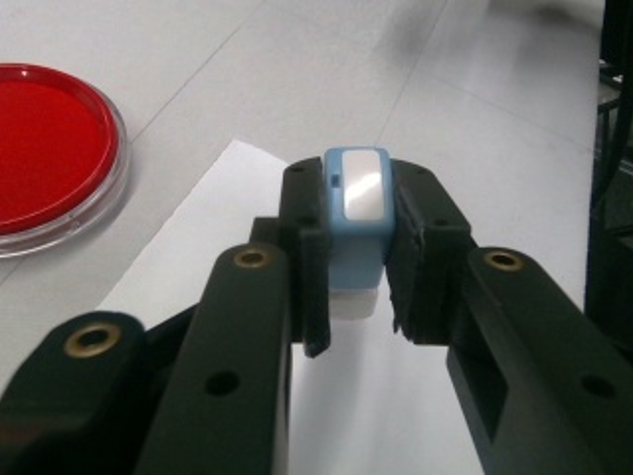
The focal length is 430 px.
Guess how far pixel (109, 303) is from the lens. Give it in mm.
roughly 145 mm

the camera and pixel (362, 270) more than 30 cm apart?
no

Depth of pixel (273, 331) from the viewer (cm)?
roughly 6.2 cm

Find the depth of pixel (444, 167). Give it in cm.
roughly 20.3 cm

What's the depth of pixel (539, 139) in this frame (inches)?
roughly 8.9 in

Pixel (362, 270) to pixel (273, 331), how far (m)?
roughly 0.050 m

